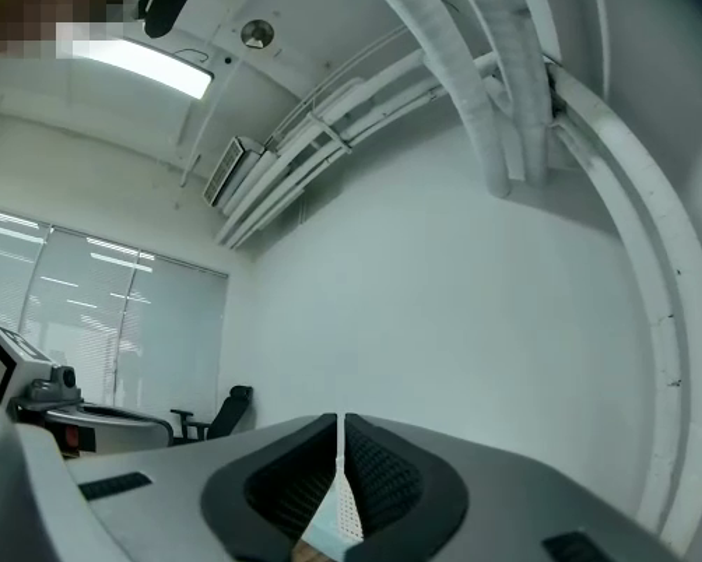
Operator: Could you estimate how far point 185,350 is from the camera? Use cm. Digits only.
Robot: 177.5
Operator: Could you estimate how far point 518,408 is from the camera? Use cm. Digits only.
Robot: 64.1
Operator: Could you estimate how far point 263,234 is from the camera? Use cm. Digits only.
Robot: 267.2
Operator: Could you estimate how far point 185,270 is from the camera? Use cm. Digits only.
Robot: 199.5
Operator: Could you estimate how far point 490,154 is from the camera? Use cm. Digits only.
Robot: 75.4
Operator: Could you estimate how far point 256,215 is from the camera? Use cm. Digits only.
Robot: 202.8
